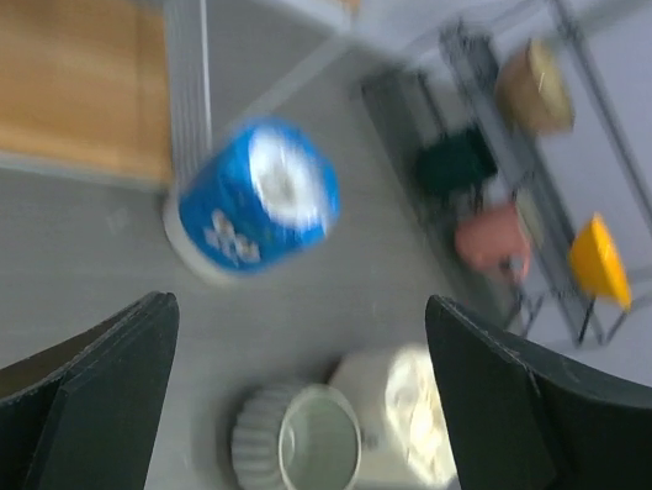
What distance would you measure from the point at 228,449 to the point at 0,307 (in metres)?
0.21

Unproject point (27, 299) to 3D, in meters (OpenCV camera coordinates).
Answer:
(-0.212, 0.039, 0.336)

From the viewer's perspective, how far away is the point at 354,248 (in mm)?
588

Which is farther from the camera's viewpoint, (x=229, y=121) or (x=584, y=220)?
(x=584, y=220)

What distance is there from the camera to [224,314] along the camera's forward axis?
44.1cm

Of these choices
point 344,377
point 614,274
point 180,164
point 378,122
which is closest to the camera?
point 180,164

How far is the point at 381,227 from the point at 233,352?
281 mm

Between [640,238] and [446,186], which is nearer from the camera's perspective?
[446,186]

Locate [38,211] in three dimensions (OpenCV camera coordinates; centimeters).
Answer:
(-21.8, -2.5, 35.8)

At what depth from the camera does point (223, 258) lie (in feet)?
1.31

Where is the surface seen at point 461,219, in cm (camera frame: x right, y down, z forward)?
(20.9, -4.0, 75.4)

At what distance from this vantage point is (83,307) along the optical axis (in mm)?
359

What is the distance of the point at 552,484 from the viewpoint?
7.3 cm

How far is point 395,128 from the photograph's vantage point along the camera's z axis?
2.383 ft

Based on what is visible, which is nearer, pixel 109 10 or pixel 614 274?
pixel 109 10

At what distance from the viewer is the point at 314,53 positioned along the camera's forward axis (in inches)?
25.62

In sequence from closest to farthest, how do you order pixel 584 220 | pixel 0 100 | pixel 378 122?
1. pixel 0 100
2. pixel 378 122
3. pixel 584 220

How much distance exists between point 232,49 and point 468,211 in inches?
16.30

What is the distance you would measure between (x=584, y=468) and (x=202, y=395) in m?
0.38

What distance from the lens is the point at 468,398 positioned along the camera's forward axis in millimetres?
110

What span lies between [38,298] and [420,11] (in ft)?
2.19

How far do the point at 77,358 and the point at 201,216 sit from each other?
29.9 cm

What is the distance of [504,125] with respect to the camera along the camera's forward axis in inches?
27.19
